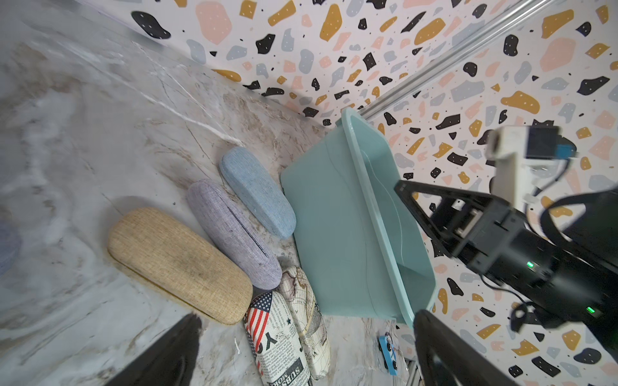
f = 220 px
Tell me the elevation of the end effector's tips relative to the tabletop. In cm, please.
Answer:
19.8
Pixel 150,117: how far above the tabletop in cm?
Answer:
0.0
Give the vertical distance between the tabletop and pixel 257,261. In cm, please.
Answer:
5.5
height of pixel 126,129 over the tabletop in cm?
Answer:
0.0
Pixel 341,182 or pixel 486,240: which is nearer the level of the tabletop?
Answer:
pixel 341,182
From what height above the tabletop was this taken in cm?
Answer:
26.9
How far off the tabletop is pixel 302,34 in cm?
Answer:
13.3
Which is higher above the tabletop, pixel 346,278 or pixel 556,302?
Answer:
pixel 556,302
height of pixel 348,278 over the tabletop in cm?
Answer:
9.7
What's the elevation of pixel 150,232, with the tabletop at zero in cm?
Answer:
3.2
